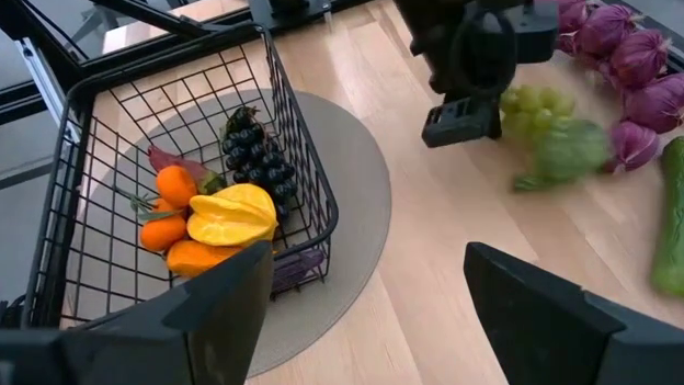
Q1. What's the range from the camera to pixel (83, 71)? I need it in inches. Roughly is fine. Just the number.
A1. 23

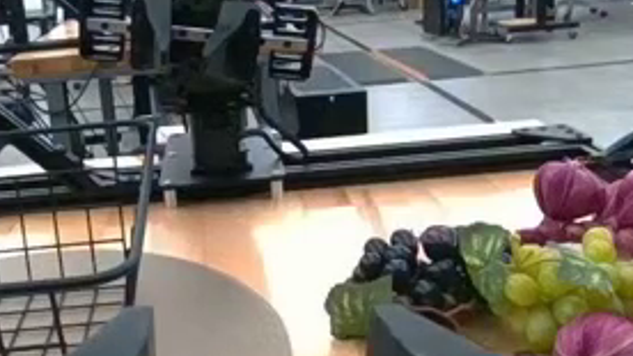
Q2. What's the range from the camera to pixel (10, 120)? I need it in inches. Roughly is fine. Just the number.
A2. 28

